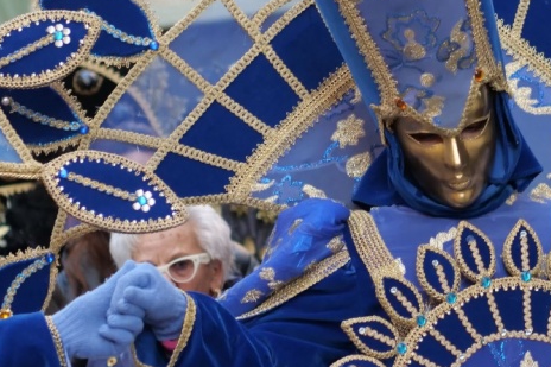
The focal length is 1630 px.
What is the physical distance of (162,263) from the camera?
11.8ft

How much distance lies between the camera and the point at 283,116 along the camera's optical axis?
294 cm

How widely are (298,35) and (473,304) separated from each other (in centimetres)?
60

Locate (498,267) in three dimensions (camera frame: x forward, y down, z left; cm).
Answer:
(281, 15, -39)

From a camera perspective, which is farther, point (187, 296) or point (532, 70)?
point (532, 70)

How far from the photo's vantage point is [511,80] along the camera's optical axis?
10.1 feet

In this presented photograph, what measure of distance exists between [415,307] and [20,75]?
2.48 feet

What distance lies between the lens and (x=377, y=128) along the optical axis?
297 cm

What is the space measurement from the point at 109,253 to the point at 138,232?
4.16ft

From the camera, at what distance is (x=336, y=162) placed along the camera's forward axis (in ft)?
9.72

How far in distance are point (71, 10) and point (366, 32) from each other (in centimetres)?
50

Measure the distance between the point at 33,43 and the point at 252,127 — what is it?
445 mm

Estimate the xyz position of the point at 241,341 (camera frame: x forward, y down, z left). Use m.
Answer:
(2.67, 0.26, 0.05)

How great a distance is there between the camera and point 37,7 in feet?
9.08

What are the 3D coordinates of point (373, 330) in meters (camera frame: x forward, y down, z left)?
(2.72, 0.25, -0.16)

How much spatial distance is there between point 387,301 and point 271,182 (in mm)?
334

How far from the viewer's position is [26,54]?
8.83ft

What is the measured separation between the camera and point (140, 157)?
9.47 feet

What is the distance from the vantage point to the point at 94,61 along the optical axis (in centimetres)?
313
